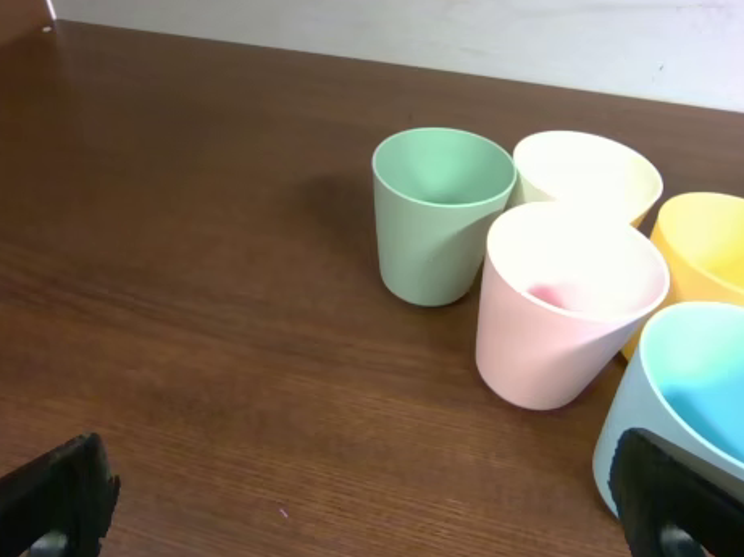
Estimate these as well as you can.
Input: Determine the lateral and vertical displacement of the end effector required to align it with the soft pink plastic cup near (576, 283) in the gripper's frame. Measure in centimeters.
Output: The gripper should go 10.8 cm right and 5.1 cm down.
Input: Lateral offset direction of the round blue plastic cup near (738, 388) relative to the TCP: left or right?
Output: right
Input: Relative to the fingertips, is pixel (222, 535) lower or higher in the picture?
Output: Pixel (222, 535) is lower in the picture.
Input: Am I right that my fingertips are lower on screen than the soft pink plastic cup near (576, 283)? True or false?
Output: True.
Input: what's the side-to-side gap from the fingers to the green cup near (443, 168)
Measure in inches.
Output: Roughly 1.7 in right.
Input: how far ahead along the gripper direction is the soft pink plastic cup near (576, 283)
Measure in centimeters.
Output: It's 17.1 cm.
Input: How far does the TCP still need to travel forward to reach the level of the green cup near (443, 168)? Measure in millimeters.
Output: Approx. 236 mm.
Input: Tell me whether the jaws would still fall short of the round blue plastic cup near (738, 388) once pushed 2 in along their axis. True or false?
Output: true
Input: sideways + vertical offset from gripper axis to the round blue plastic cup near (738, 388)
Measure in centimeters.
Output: Go 15.7 cm right and 6.8 cm down.
